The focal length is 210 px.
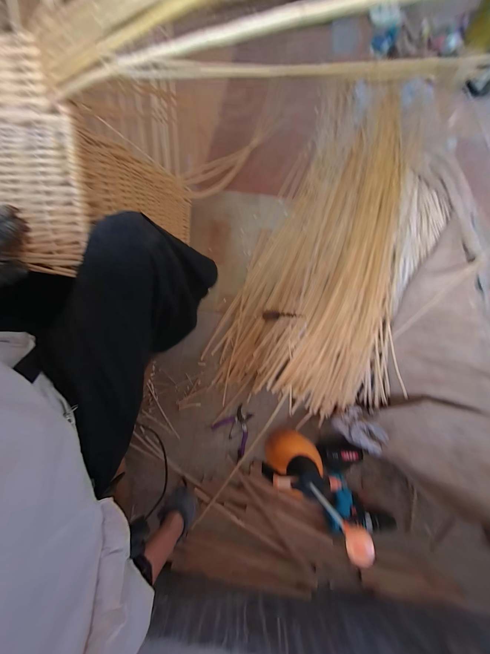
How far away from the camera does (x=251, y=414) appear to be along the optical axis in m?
0.673

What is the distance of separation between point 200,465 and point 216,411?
15.5 cm

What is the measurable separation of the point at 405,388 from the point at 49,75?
3.006ft

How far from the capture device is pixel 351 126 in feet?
3.267

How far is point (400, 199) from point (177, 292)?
0.933m

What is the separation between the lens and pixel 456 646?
428 mm

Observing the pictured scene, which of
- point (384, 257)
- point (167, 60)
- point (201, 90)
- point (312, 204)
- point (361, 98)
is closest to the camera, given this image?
point (167, 60)

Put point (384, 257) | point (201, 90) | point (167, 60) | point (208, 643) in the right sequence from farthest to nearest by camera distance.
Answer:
point (384, 257), point (201, 90), point (208, 643), point (167, 60)

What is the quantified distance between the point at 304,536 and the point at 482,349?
681mm

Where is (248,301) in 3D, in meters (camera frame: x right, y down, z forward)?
(0.015, -0.094, 0.780)

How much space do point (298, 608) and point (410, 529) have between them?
0.359 metres

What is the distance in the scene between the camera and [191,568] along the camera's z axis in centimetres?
52.9

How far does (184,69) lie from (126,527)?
1.899ft

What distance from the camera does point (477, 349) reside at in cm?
54.4

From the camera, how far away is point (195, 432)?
659 millimetres

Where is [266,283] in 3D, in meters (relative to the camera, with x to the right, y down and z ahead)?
(0.082, -0.166, 0.787)

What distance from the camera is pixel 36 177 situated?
31.6 centimetres

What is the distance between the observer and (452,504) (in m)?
0.481

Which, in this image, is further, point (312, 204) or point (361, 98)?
point (361, 98)

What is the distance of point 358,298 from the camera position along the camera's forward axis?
69.5 cm

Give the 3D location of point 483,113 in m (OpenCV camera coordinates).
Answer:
(1.232, -1.104, 1.079)

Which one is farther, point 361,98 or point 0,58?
point 361,98

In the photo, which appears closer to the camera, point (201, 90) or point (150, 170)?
point (150, 170)
